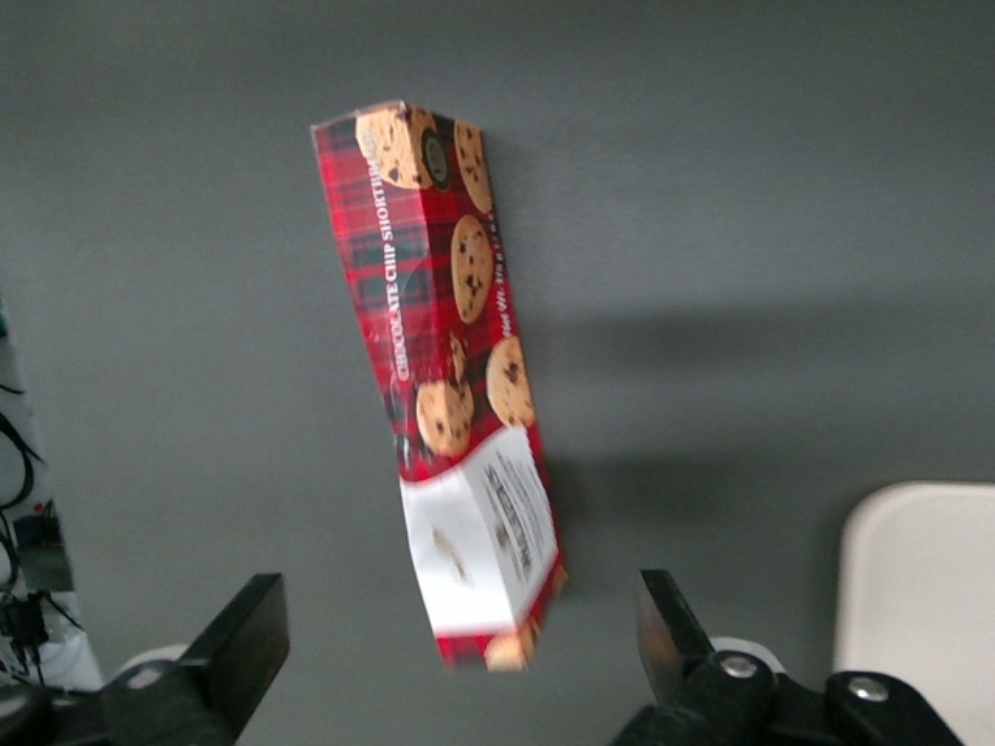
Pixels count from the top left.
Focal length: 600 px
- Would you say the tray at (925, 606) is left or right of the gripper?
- right
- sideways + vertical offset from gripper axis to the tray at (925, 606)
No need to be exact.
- right 0.24 metres; down 0.09 metres
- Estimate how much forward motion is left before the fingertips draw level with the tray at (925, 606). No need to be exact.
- 0.14 metres
